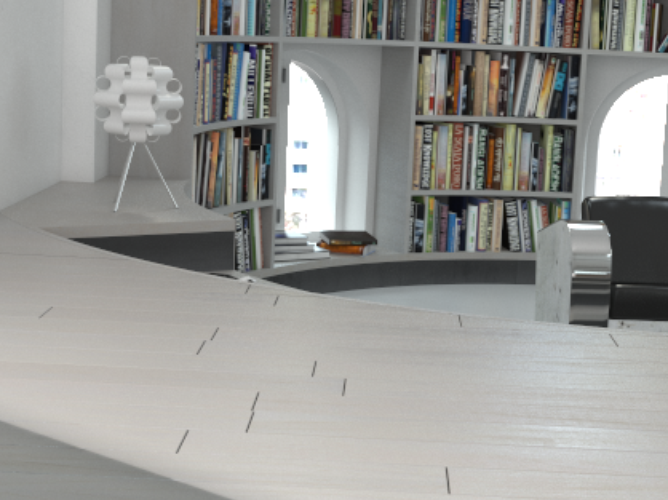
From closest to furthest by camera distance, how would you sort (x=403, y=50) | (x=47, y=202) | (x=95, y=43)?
(x=47, y=202), (x=95, y=43), (x=403, y=50)

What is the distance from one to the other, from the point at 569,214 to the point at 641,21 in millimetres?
1097

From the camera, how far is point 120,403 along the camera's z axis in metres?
2.53

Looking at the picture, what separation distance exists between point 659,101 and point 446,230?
25313 mm

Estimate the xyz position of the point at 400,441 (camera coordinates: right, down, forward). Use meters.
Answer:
(0.11, 0.32, 2.37)

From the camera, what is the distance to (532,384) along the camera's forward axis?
278 cm

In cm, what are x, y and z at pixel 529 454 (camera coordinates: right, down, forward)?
(32, 34, 233)

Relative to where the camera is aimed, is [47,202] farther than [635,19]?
No

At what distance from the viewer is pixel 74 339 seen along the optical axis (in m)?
3.00

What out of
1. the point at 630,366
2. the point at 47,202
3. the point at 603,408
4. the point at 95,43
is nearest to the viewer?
the point at 603,408

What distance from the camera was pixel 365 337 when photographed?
3122 millimetres

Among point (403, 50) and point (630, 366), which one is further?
point (403, 50)

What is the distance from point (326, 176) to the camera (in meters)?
17.9

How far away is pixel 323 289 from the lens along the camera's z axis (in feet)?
23.5

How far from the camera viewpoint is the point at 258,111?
21.7 ft

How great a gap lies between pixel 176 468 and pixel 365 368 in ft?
2.42

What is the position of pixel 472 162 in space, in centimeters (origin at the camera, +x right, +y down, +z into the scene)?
(74, -47, 753)

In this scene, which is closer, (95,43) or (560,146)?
(95,43)

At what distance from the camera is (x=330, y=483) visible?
7.05ft

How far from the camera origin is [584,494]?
2.14m

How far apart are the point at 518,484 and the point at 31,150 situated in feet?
11.0

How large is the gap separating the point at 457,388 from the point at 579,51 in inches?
198

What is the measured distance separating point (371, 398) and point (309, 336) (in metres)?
0.51
